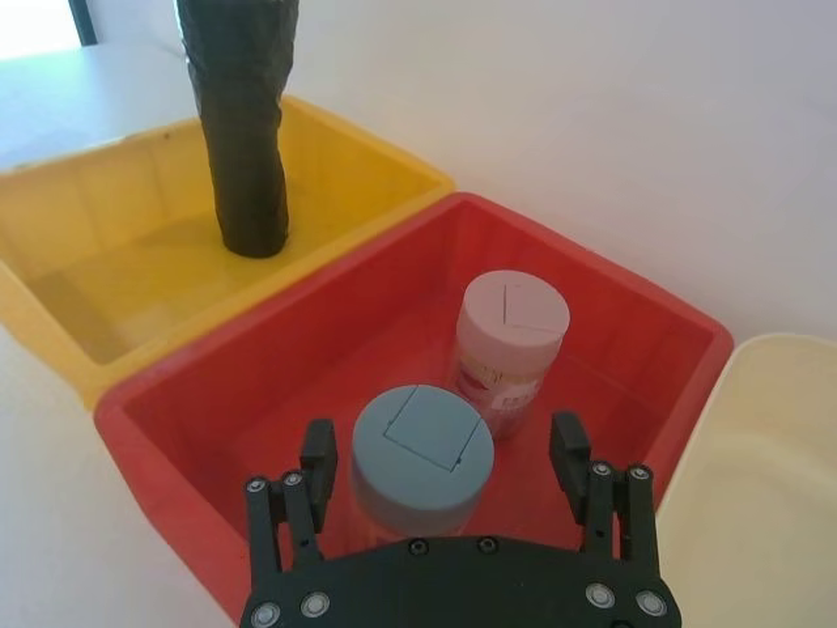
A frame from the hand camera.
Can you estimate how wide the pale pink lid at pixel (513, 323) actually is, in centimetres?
4.7 cm
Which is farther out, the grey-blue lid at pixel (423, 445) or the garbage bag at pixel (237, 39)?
the garbage bag
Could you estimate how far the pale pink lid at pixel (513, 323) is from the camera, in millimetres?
236 mm
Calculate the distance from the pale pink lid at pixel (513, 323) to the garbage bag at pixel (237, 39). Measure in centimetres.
19.9 cm
